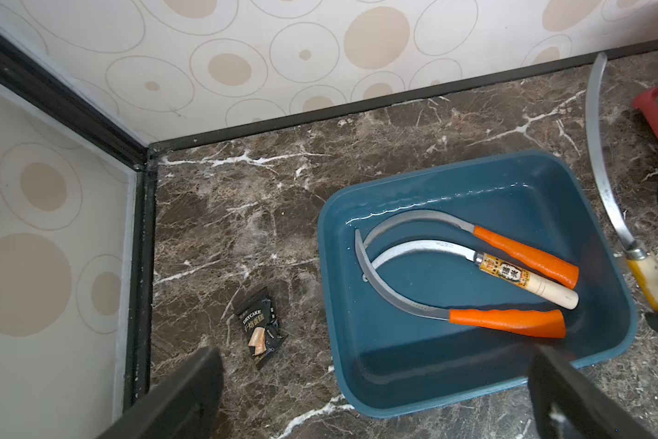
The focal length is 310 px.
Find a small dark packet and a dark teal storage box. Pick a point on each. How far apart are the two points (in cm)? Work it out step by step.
Small dark packet: pixel (257, 318), depth ≈ 39.9 cm
Dark teal storage box: pixel (412, 364), depth ≈ 39.2 cm
Difference across the image ≈ 20.4 cm
Depth difference = 39.9 - 39.2 = 0.7 cm
Distance = √(difference across the image² + depth difference²) = √(20.4² + 0.7²) = 20.4 cm
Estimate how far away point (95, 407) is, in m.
0.393
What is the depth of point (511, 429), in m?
0.374
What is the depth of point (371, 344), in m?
0.404
